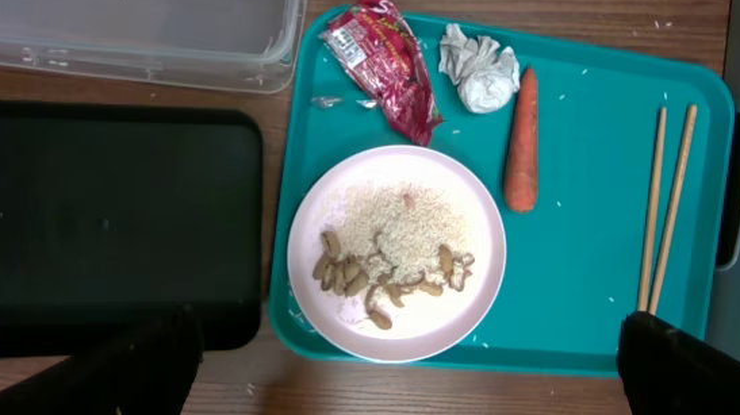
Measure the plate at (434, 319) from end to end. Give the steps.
Physical size: about 18.8 cm
Edges: (287, 254), (505, 254)
Size in pixels = 505 - 287 = 218 px
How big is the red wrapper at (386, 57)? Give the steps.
Physical size: about 12.0 cm
Edges: (348, 10), (438, 123)
Size in pixels = sqrt((438 - 348)^2 + (123 - 10)^2) = 144 px
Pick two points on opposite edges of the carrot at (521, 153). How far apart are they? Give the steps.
Physical size: about 11.7 cm
Edges: (521, 81), (521, 212)
Size in pixels = 212 - 81 = 131 px
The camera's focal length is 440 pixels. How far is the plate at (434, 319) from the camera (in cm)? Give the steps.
Depth = focal length * physical size / size in pixels = 440 * 18.8 / 218 = 37.9 cm
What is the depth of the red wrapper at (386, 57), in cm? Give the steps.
Depth = focal length * physical size / size in pixels = 440 * 12.0 / 144 = 36.7 cm
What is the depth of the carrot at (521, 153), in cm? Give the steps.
Depth = focal length * physical size / size in pixels = 440 * 11.7 / 131 = 39.3 cm
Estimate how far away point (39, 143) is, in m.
0.35
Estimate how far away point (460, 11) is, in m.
0.40
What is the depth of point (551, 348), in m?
0.42
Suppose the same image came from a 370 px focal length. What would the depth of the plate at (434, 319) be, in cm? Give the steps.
Depth = focal length * physical size / size in pixels = 370 * 18.8 / 218 = 31.9 cm
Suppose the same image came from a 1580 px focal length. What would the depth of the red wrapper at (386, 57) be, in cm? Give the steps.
Depth = focal length * physical size / size in pixels = 1580 * 12.0 / 144 = 131.7 cm
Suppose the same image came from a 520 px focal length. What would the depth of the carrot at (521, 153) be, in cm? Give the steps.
Depth = focal length * physical size / size in pixels = 520 * 11.7 / 131 = 46.4 cm
